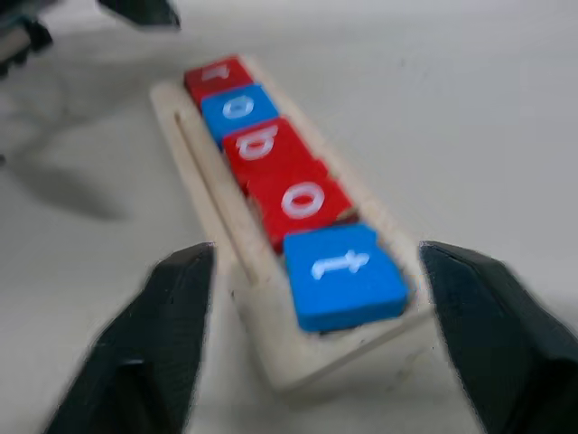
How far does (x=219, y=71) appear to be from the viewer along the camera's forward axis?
18.8cm

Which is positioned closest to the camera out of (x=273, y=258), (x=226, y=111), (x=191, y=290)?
(x=191, y=290)

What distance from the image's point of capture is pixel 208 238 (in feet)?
0.420

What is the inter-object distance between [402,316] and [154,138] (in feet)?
0.447

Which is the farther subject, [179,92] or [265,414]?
[179,92]

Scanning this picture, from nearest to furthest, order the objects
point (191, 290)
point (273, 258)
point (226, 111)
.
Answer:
point (191, 290) < point (273, 258) < point (226, 111)

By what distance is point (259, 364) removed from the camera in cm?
10.3

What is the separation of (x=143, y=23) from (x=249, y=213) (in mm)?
84

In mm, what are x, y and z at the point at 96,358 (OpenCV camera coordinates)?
(-32, 24, 60)

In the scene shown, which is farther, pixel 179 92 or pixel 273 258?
pixel 179 92

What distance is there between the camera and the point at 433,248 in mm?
93

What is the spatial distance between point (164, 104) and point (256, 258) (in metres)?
0.108

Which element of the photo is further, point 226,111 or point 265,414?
point 226,111

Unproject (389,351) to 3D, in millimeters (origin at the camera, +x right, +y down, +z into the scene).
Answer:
(30, 39, 104)

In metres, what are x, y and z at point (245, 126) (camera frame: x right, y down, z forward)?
(-0.018, -0.040, 0.155)

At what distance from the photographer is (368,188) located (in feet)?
0.452

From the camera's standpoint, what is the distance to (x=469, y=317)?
3.05 inches

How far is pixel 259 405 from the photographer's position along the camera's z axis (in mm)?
96

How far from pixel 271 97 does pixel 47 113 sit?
131 millimetres

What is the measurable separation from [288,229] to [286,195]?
0.049ft

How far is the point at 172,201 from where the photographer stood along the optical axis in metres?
0.146

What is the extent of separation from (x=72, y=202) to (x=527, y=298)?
0.529 feet

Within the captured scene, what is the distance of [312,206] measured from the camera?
12.3 centimetres
